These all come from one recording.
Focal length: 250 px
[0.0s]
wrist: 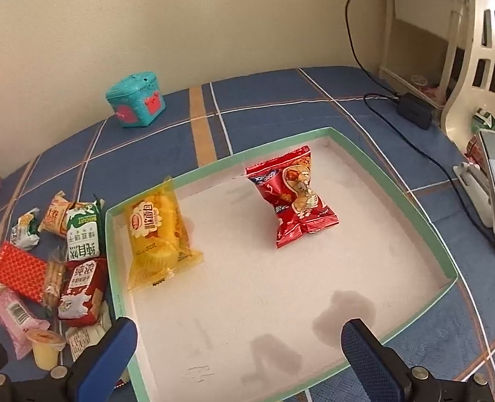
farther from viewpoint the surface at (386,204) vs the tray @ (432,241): The surface at (386,204)
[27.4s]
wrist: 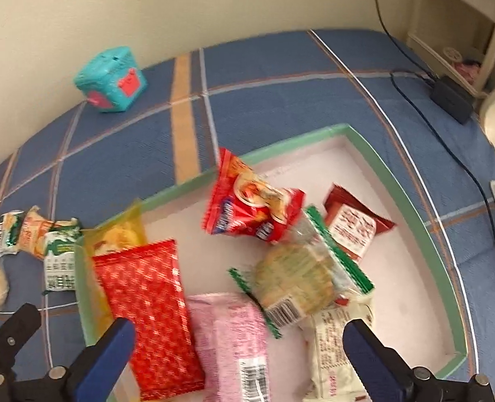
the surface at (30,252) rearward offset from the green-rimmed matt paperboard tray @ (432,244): 6 cm
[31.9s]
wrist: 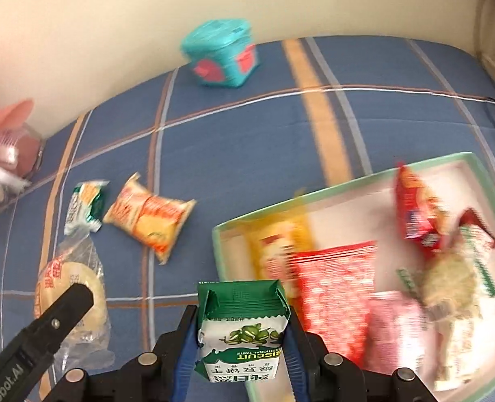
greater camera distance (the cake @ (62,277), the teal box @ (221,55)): The teal box
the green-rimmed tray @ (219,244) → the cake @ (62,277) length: 13 cm
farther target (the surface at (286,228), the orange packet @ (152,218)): The orange packet @ (152,218)
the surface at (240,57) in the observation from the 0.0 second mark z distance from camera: 49 cm
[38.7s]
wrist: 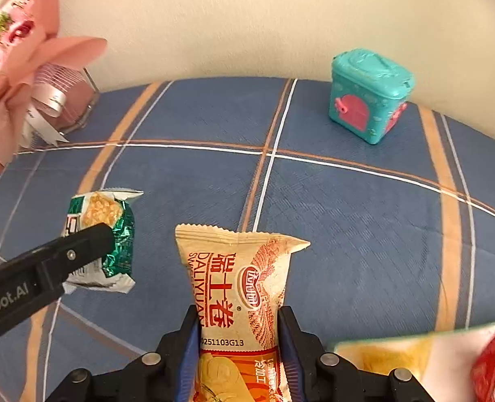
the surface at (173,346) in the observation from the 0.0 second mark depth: 18 cm
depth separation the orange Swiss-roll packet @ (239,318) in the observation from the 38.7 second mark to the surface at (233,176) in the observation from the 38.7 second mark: 16 cm
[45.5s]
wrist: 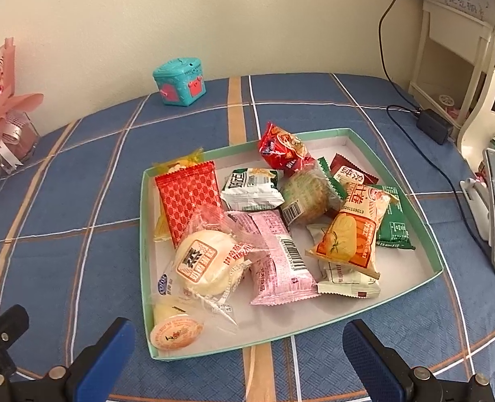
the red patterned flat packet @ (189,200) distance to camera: 23 cm
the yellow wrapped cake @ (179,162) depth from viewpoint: 27 cm
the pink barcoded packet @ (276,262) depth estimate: 19 cm
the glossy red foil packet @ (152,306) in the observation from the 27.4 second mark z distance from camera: 15 cm
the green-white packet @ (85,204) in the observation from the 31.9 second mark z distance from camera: 27 cm
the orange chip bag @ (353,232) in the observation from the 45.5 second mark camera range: 19 cm
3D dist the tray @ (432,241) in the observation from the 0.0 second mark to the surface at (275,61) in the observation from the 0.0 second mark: 49 cm
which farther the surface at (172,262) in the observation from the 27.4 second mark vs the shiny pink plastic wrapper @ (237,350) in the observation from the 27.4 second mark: The surface at (172,262) in the observation from the 27.4 second mark
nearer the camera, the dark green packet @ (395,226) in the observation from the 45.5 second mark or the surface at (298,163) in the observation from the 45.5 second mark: The dark green packet @ (395,226) in the observation from the 45.5 second mark
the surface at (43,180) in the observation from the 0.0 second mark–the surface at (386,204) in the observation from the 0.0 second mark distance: 56 cm
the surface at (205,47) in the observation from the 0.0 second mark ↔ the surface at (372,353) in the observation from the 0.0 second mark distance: 56 cm
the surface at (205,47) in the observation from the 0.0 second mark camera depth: 46 cm
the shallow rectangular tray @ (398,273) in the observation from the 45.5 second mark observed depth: 22 cm
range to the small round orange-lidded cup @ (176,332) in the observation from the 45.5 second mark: 18 cm
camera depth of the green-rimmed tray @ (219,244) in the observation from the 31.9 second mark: 20 cm
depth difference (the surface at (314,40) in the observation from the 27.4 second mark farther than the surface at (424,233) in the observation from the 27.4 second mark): 19 cm
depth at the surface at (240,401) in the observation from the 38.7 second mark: 8 cm
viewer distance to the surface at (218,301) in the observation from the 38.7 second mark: 9 cm
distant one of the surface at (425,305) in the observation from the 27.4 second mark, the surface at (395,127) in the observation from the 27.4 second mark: The surface at (395,127) in the observation from the 27.4 second mark
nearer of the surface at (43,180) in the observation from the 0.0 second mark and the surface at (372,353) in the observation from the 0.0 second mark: The surface at (372,353) in the observation from the 0.0 second mark
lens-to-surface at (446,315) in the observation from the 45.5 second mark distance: 18 cm
